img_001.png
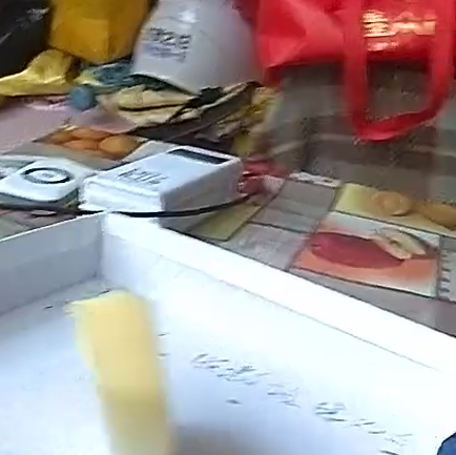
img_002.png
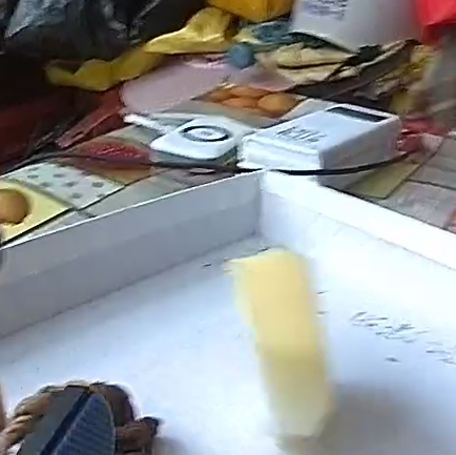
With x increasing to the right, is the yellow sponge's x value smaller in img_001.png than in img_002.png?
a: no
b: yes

b

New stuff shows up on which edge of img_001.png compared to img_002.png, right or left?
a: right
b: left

a

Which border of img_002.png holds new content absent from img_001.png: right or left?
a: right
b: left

b

